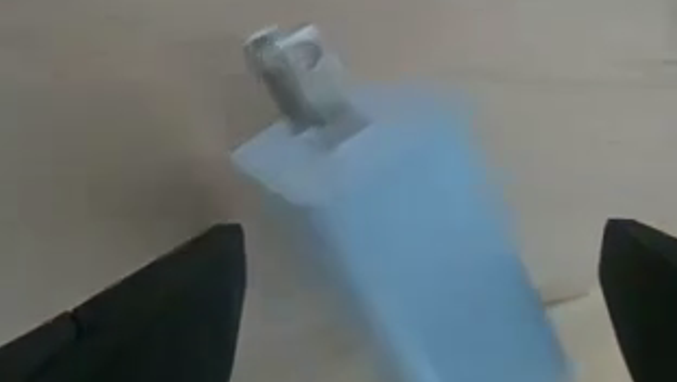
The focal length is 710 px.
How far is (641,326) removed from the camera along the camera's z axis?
0.308ft

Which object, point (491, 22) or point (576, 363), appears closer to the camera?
point (491, 22)

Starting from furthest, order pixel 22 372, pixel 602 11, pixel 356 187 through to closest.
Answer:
pixel 602 11 > pixel 356 187 > pixel 22 372

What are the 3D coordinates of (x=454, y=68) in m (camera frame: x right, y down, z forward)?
(0.021, -0.022, 0.125)

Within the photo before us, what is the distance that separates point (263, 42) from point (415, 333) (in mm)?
50

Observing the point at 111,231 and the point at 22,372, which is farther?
the point at 111,231

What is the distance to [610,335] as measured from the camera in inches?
6.04

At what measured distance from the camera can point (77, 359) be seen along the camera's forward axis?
0.065 metres

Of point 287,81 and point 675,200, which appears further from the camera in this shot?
point 675,200

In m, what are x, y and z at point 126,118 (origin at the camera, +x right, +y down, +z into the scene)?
(-0.031, -0.011, 0.106)

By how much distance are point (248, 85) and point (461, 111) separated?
4.0 centimetres

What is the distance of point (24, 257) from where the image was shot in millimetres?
105

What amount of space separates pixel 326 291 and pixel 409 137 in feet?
0.150

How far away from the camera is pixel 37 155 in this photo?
0.336 feet

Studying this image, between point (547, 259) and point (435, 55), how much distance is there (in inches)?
1.94

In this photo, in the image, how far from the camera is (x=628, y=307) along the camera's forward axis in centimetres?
9.7

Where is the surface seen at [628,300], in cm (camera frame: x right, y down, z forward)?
(4.0, 1.5, 9.7)

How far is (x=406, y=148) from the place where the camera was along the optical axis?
0.086 metres

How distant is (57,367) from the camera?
64 millimetres

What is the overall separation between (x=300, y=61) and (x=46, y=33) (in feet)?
0.118

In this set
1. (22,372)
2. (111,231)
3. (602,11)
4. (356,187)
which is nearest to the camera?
(22,372)

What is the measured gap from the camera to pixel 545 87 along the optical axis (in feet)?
0.439
